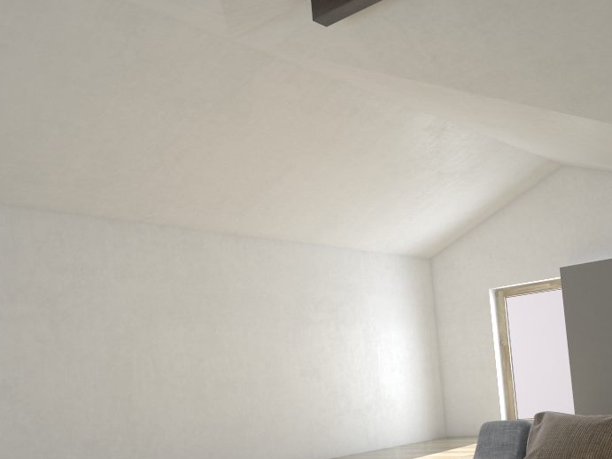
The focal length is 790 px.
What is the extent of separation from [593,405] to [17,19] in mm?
7927

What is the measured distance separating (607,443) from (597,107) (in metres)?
4.42

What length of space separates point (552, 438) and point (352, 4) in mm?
3768

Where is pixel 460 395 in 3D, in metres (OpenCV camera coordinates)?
(2.33, 2.50, 11.58)

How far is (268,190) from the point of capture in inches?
343

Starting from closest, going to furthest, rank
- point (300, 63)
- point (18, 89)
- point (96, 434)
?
1. point (18, 89)
2. point (300, 63)
3. point (96, 434)

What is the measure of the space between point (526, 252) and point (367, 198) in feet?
9.34

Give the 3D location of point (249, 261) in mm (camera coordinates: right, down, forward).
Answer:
(-667, 390, 9406)

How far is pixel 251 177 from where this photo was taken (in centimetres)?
839

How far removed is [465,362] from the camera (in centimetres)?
1158

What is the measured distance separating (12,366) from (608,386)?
705 centimetres

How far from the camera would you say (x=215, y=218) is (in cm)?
886

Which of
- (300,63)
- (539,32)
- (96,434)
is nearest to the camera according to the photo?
(539,32)

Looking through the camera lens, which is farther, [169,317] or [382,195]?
[382,195]

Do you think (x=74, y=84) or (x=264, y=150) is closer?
(x=74, y=84)

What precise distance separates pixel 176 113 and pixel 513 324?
6.41 metres

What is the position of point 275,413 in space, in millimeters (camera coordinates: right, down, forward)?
(-364, 2182, 9215)

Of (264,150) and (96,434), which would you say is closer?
(96,434)

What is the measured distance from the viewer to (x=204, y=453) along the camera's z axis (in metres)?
8.34

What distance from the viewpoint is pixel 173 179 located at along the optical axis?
312 inches

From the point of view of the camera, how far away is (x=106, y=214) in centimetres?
806

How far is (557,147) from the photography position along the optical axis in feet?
29.5

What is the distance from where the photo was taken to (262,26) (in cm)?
630
